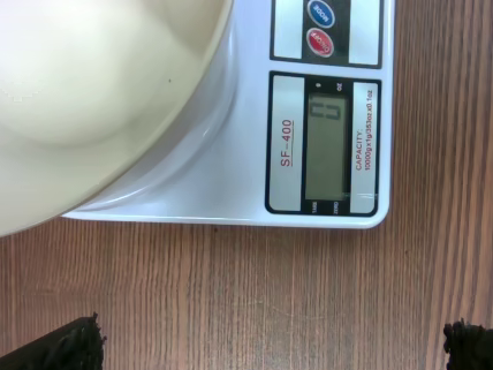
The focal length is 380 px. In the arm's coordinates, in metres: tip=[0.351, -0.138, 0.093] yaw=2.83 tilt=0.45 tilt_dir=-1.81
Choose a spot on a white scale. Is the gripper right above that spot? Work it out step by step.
White scale: pixel (277, 148)
Going straight down, the gripper lands at: (289, 271)
Gap right in the picture ≈ -0.006 m
Gap up in the picture ≈ 0.062 m
Picture right, in the arm's axes = (cos(yaw), sin(yaw)) = (cos(2.83), sin(2.83)) = (-0.952, 0.307)
Picture up, in the arm's axes = (-sin(yaw), cos(yaw)) = (-0.307, -0.952)
Move = gap right * picture right + gap up * picture up = -0.006 * (-0.952, 0.307) + 0.062 * (-0.307, -0.952) = (-0.013, -0.061) m
Target = tip + move = (0.351, -0.138) + (-0.013, -0.061) = (0.338, -0.199) m
Distance to move = sqrt((-0.013)^2 + (-0.061)^2) = 0.062 m
Lined up (within 0.02 m)? 0.062 >= 0.02, so no
